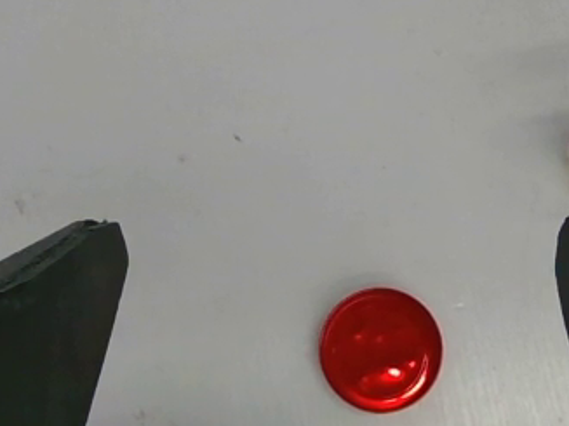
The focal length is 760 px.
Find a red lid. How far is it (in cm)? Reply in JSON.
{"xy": [381, 346], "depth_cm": 39.6}
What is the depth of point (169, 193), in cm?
43.8
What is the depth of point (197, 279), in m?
0.42
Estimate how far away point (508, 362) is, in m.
0.40
